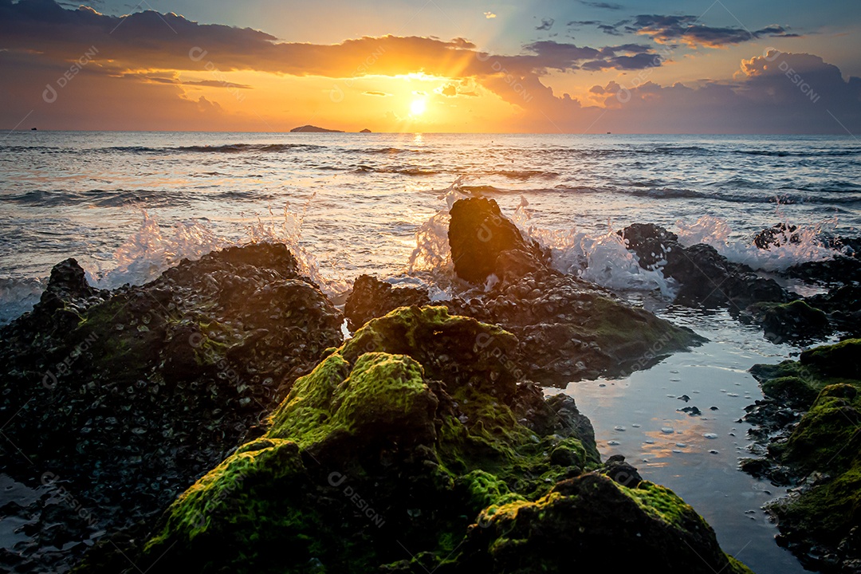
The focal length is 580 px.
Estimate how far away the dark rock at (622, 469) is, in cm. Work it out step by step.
Edge pixels: (606, 460), (638, 483)
True size ≈ 26.3 cm
Apparent size = √((638 − 606)² + (483 − 460)²) = 39 px
Distance = focal length × true size ÷ apparent size = 580 × 26.3 ÷ 39 = 391.1 cm
